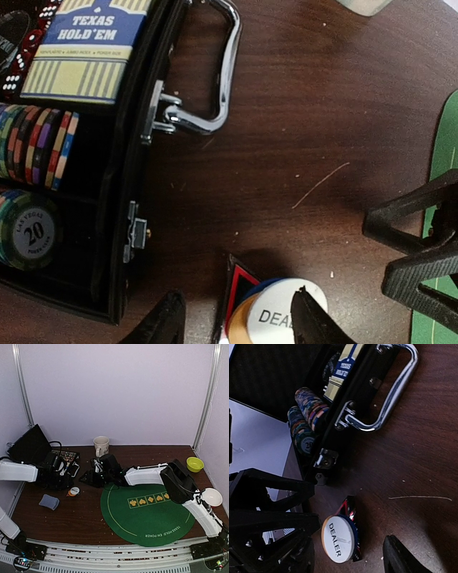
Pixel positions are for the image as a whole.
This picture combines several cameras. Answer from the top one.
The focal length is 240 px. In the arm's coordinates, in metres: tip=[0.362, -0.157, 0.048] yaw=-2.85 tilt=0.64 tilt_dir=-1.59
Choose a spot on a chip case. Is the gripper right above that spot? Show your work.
Chip case: at (122, 214)
Where the gripper would land: (227, 286)
Offset right in the image ≈ -0.048 m
Offset up in the image ≈ 0.037 m
Image right, in the arm's axes = (cos(yaw), sin(yaw)) = (cos(-2.85), sin(-2.85)) = (-0.958, -0.287)
Image up, in the arm's axes = (-sin(yaw), cos(yaw)) = (0.287, -0.958)
Move = offset right × image right + offset up × image up = -0.048 × (-0.958, -0.287) + 0.037 × (0.287, -0.958) = (0.057, -0.022) m
Goal = tip + move = (0.362, -0.157) + (0.057, -0.022) = (0.419, -0.179) m
Distance to move = √(0.057² + (-0.022)²) = 0.061 m
Lined up (within 0.02 m)? 0.061 ≥ 0.02, so no
